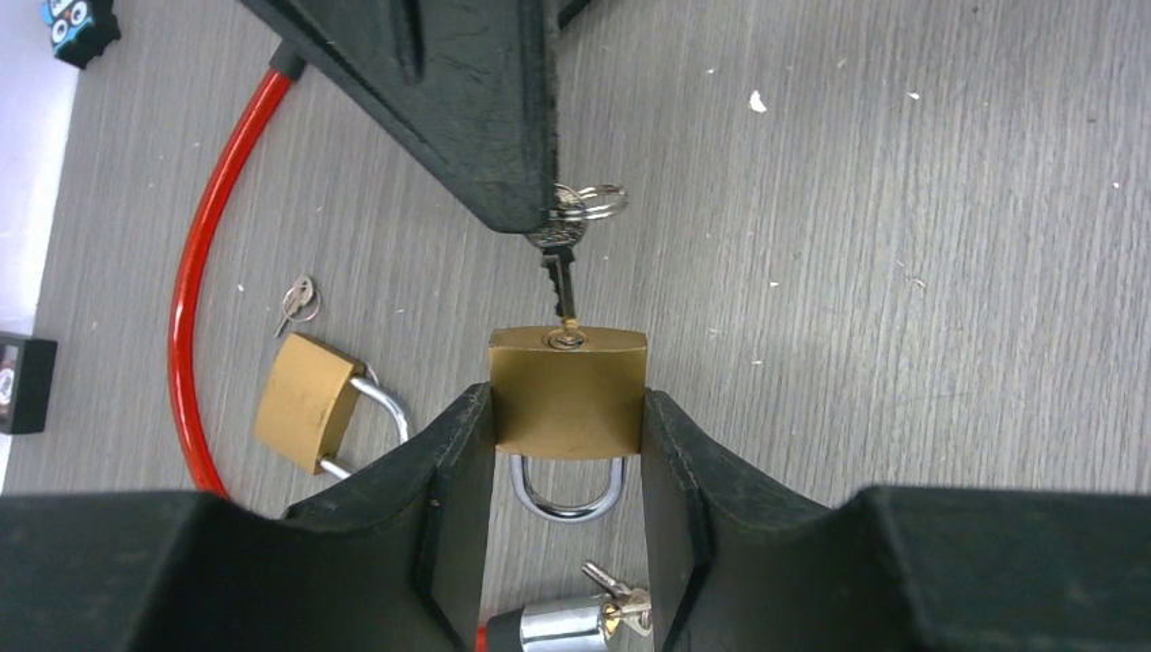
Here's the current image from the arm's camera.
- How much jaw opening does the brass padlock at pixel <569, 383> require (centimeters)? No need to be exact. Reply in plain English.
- A gripper closing on the brass padlock at pixel <569, 383> needs an opening of about 4 cm.
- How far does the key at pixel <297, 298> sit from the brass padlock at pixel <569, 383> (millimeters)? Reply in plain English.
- The straight-line distance between the brass padlock at pixel <569, 383> and the key at pixel <297, 298> is 272 mm.
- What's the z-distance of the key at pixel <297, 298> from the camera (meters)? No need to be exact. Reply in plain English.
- The depth of the key at pixel <297, 298> is 0.35 m.
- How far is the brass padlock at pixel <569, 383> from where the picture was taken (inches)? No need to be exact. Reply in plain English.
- Measured from the camera, the brass padlock at pixel <569, 383> is 5 in away.
